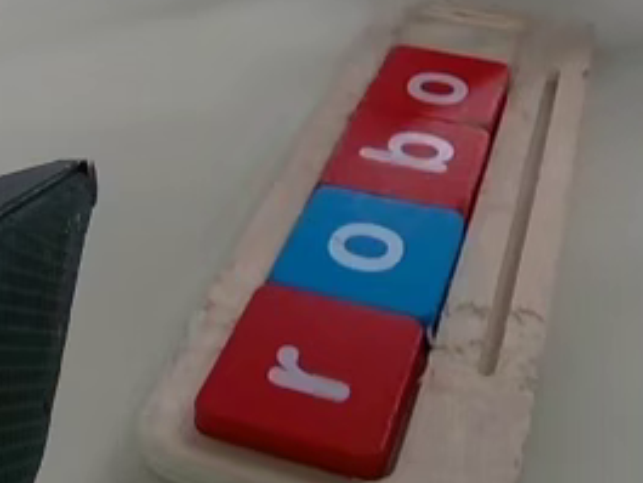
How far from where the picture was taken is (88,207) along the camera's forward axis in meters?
0.102

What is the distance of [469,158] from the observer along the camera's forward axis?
21.6 cm

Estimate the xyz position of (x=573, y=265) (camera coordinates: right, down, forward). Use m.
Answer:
(0.055, 0.005, 0.210)

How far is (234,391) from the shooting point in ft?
0.539

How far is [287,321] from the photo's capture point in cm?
17.6

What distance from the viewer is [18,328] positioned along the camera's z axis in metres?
0.082

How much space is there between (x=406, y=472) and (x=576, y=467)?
3.3cm

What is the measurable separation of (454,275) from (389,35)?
0.103m

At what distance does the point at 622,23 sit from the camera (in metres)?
0.292

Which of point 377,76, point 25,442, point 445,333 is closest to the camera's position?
point 25,442

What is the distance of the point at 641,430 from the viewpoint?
6.89 inches

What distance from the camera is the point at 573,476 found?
170 mm

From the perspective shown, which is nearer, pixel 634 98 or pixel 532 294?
pixel 532 294

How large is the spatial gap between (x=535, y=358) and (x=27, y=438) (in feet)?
0.371

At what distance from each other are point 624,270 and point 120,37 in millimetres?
161

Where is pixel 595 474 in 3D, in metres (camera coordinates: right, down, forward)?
(0.048, 0.040, 0.170)

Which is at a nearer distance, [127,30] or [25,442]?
[25,442]

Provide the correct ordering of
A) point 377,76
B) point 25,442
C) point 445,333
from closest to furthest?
point 25,442 → point 445,333 → point 377,76

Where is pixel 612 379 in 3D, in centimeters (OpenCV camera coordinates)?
(5.5, 2.6, 18.4)

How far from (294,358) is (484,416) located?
3.4 cm

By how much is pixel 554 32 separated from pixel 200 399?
6.49 inches

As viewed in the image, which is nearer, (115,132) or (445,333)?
(445,333)

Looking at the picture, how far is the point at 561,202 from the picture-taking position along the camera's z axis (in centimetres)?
21.5
